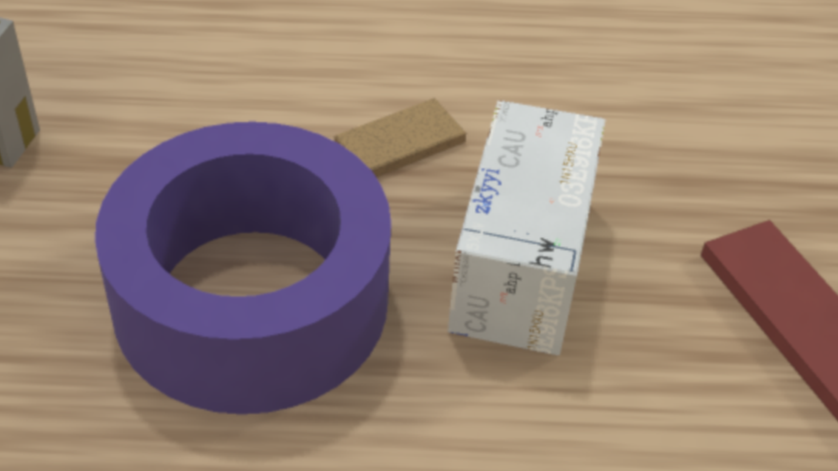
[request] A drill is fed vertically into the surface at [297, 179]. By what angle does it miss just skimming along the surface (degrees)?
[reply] 0
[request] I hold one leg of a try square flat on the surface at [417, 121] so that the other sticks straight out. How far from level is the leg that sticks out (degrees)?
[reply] 90
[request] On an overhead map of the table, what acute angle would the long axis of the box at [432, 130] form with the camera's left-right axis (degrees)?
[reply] 31
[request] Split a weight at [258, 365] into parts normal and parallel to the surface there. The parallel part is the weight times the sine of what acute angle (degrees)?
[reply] 90
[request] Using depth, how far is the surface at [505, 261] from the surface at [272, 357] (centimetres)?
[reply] 9.5
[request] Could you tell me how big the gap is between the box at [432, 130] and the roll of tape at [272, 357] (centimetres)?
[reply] 2.6
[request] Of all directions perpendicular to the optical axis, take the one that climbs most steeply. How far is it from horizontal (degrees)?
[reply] 42
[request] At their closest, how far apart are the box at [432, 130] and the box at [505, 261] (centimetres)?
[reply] 2.7
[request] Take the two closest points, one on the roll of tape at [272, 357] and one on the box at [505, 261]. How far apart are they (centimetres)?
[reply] 2.6
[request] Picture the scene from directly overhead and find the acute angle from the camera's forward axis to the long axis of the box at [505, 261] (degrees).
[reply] 10
